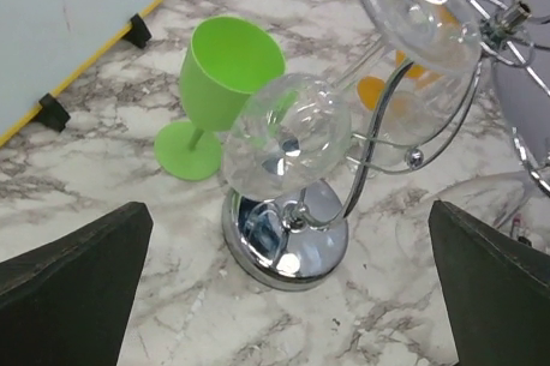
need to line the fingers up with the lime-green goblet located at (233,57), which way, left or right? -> Left.
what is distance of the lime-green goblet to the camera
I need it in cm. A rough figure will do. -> 43 centimetres.
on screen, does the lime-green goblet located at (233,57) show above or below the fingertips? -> Above.
